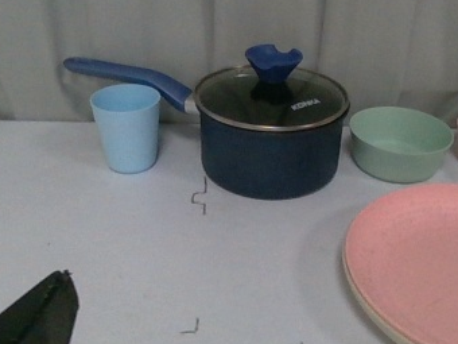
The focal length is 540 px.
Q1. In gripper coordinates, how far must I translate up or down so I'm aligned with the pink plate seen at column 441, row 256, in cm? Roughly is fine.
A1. Down 25 centimetres

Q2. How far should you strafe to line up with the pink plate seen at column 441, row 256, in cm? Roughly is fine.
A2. Right 18 centimetres

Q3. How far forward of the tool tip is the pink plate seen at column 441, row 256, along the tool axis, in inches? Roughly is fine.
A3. 12 inches

